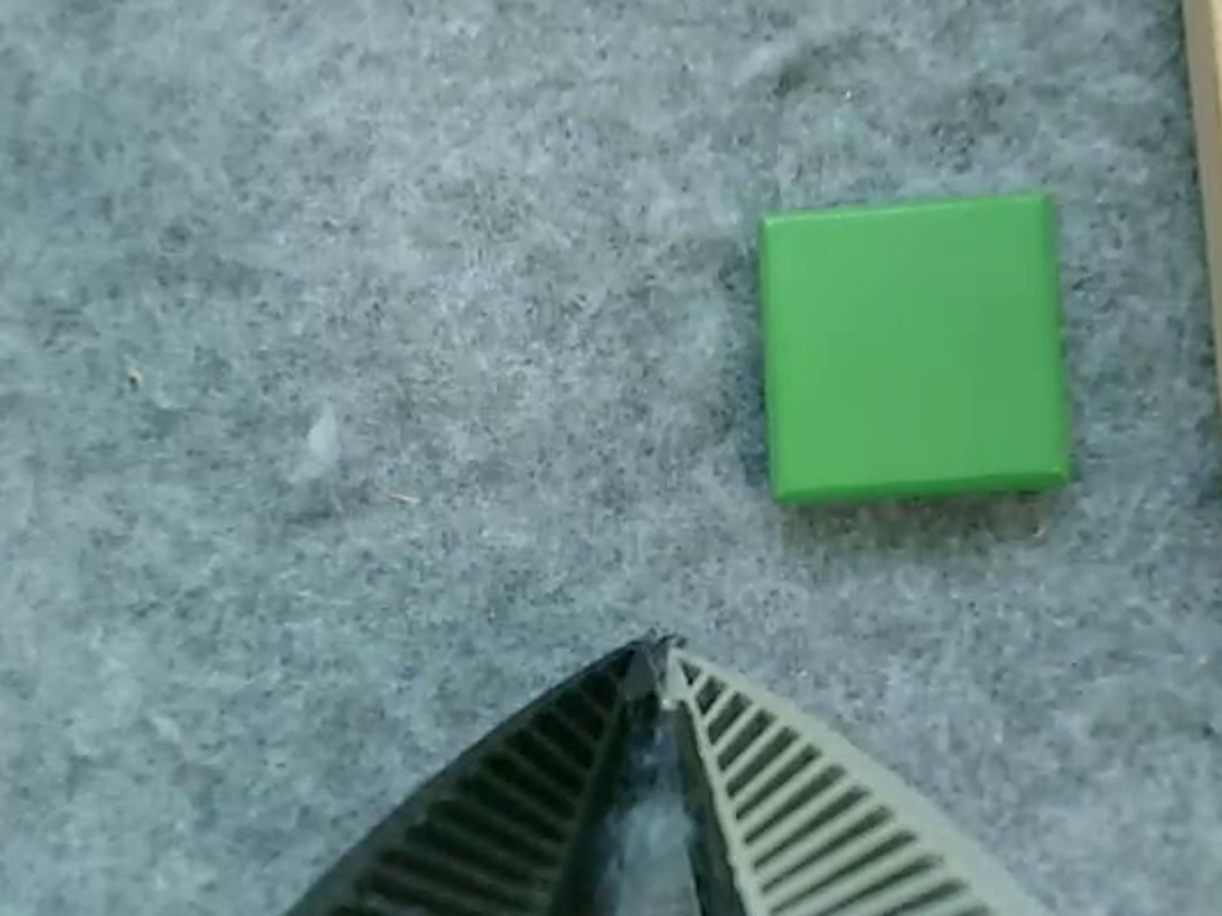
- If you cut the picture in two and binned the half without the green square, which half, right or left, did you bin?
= left
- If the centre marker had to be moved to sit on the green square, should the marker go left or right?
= right
